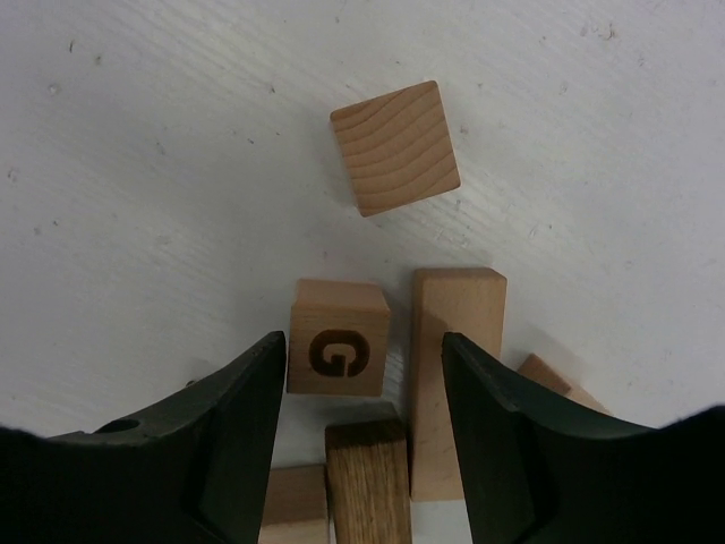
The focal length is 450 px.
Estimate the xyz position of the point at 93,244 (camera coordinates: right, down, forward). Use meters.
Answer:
(-0.085, -0.011, 0.135)

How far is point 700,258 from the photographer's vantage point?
16.7cm

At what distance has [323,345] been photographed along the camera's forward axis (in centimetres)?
13.4

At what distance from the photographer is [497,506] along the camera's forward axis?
0.291 ft

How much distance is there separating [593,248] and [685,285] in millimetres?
43

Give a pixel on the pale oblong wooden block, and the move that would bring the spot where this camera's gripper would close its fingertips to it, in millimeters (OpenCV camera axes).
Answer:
[432, 397], offset (22, 23, 4)

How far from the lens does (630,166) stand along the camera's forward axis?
0.504 feet

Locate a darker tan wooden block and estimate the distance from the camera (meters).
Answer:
(369,476), 0.157 meters

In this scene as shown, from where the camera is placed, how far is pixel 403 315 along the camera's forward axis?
0.16 m

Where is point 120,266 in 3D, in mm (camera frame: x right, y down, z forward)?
(-79, -4, 139)

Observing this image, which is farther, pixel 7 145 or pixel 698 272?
pixel 698 272

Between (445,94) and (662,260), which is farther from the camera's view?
(662,260)

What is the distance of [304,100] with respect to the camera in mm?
135

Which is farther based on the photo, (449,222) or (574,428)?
(449,222)

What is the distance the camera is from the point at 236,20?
0.13 meters

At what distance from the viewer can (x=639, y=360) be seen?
0.18 metres

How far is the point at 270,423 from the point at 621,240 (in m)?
0.14

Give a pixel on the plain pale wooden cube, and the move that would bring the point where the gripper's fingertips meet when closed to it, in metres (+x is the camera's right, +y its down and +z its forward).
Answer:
(394, 147), offset (0.008, -0.056, -0.019)

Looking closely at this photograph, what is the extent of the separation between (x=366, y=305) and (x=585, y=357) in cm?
9.8

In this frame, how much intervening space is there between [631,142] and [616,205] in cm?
2.2
